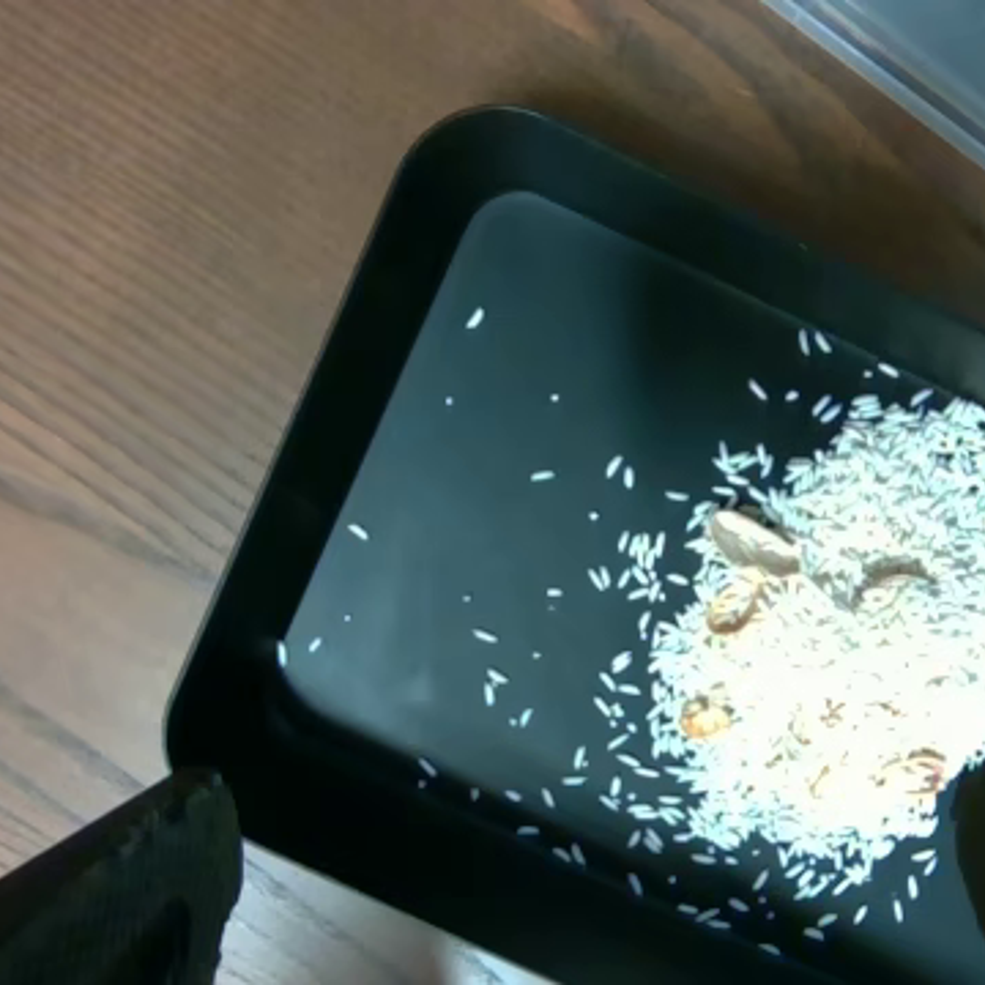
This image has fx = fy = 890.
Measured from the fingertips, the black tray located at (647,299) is 16.9 centimetres away.
